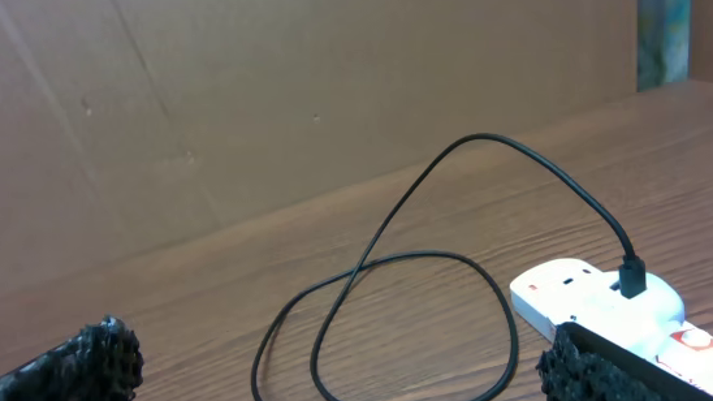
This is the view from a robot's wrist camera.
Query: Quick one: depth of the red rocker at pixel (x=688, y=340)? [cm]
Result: 25.1 centimetres.
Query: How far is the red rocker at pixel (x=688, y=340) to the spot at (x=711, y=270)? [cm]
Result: 9.8 centimetres.
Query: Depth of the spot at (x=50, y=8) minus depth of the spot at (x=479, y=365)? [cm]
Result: 20.5 centimetres.
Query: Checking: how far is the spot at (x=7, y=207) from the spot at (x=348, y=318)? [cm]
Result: 54.9 centimetres.
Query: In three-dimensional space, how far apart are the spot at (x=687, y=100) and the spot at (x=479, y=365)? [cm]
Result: 49.5 centimetres.
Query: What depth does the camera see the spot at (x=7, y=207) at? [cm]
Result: 59.4 centimetres.
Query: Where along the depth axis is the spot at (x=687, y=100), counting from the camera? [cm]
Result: 55.5 centimetres.
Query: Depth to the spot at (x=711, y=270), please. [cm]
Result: 31.6 centimetres.
